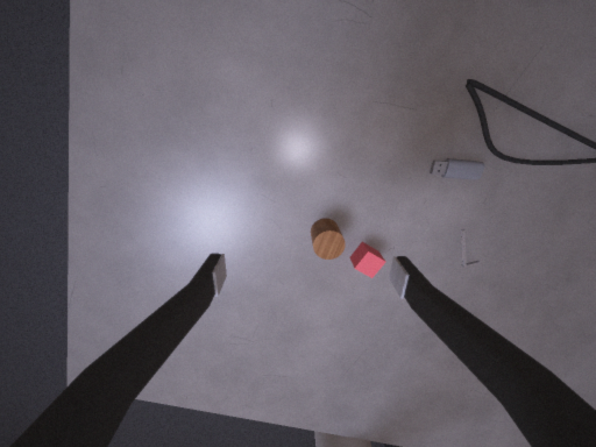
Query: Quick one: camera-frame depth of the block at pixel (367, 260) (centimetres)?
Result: 24.1
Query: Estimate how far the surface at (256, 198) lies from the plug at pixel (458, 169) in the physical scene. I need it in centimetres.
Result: 18.6
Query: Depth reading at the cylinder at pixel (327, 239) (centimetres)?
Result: 22.1
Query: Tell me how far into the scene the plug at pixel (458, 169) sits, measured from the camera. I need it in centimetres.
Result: 22.4
